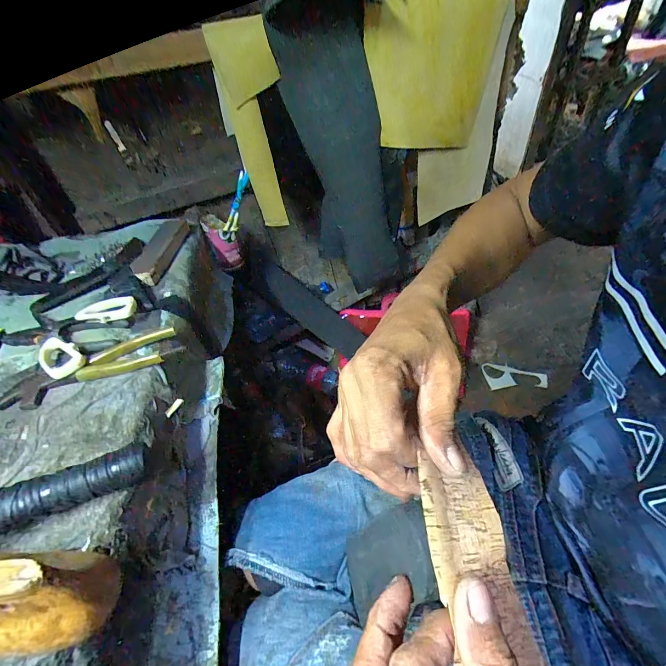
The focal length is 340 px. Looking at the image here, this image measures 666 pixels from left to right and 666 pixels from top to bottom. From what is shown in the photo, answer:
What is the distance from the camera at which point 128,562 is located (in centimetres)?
28.8

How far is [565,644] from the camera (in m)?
0.277

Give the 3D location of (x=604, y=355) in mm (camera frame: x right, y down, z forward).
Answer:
(211, 18, 269)

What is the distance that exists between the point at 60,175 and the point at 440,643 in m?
0.903

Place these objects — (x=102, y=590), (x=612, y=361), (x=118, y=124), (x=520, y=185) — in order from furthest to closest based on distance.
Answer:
(x=118, y=124)
(x=520, y=185)
(x=612, y=361)
(x=102, y=590)

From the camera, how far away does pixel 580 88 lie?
5.326ft

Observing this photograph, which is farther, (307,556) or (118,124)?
(118,124)

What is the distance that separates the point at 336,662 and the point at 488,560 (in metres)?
0.201

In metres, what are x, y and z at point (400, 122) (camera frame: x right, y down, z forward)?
(0.112, -0.352, 0.568)

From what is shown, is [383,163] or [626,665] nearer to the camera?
[626,665]

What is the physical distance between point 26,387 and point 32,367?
1.21 inches

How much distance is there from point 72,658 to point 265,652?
0.160 metres

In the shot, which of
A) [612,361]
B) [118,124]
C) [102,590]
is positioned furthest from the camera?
[118,124]

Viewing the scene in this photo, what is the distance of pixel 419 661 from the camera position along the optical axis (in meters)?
0.153

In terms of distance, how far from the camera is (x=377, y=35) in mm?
468

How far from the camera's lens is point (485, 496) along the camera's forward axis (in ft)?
0.708

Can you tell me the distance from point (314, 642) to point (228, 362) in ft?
2.525

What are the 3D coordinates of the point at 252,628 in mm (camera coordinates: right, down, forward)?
(-79, 290, 335)

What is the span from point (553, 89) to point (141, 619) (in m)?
2.198

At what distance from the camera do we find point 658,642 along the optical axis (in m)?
0.240

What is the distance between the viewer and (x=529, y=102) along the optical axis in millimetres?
1512

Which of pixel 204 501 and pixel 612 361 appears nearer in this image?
pixel 612 361

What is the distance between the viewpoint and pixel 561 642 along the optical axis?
0.285 meters
